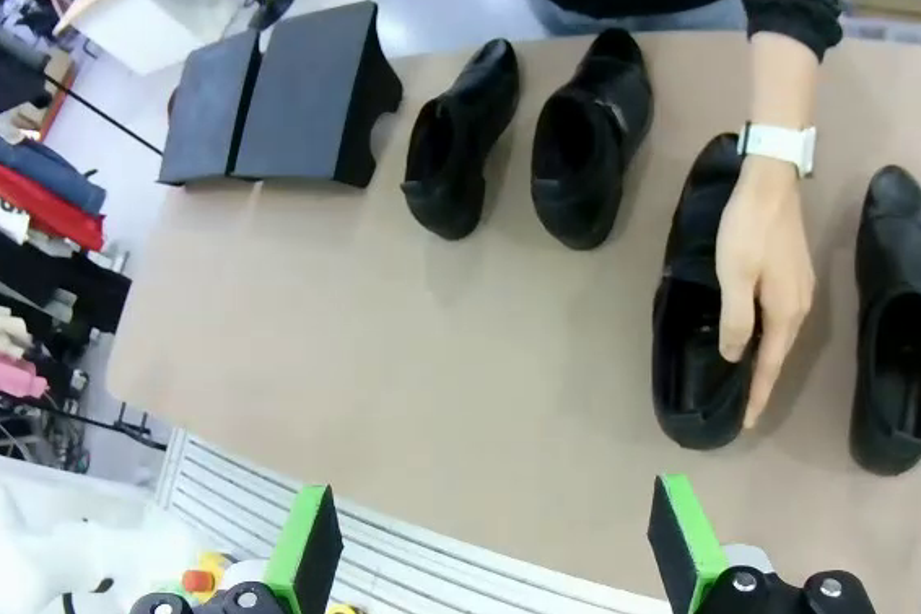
<question>Is the shoe at (594, 122)'s width under 5 centimeters?</question>
<answer>nope</answer>
